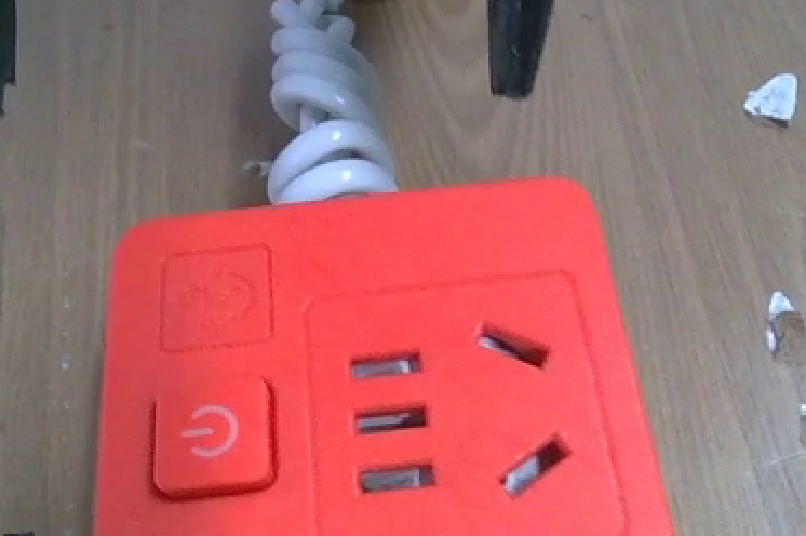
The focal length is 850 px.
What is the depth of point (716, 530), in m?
0.169
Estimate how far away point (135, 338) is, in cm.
9.6
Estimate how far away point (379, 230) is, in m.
0.102
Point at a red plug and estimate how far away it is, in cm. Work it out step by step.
Location: (381, 500)
Opposite edges: (96, 494), (650, 432)
Apparent size = sqrt((650 - 96)**2 + (494 - 432)**2) = 557 px
Physical size ~ 5.8 cm
Distance = focal length * physical size / apparent size = 850 * 5.8 / 557 = 8.9 cm
